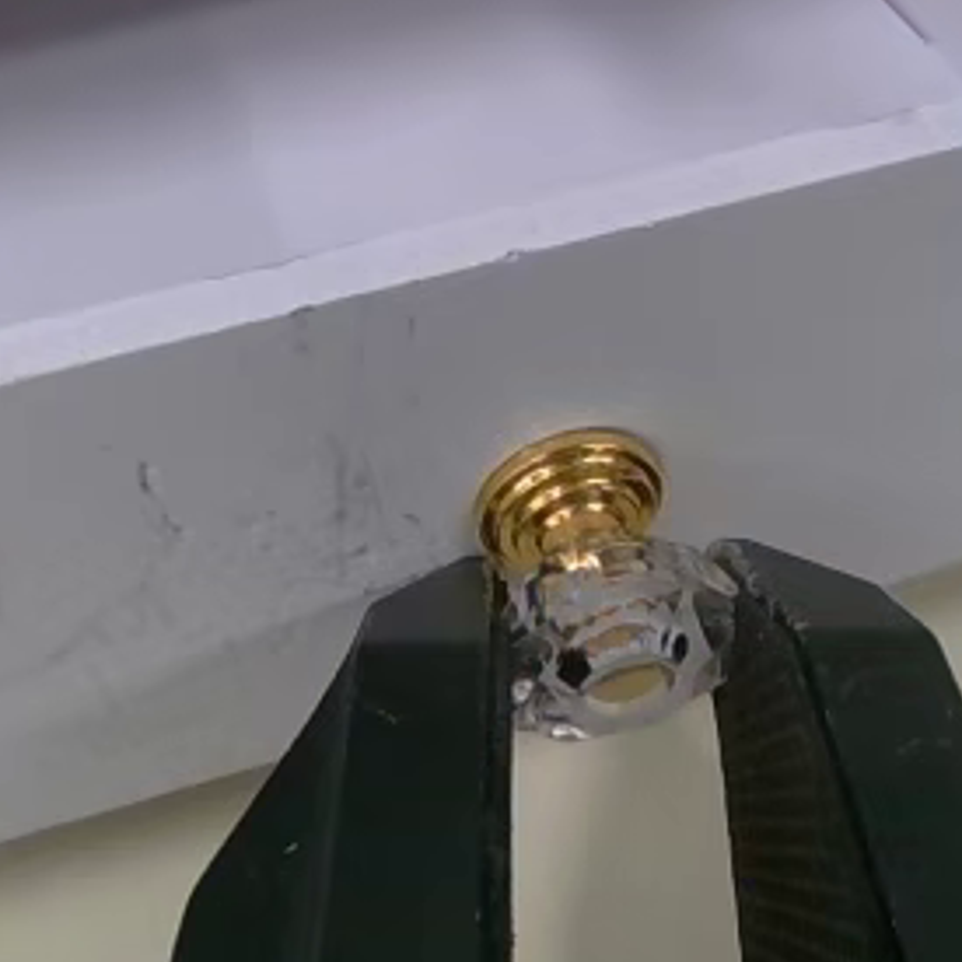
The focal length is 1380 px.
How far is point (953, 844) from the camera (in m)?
0.06
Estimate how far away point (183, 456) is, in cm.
8.7
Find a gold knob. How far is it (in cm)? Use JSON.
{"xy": [582, 487], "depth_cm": 9.3}
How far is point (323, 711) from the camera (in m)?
0.08
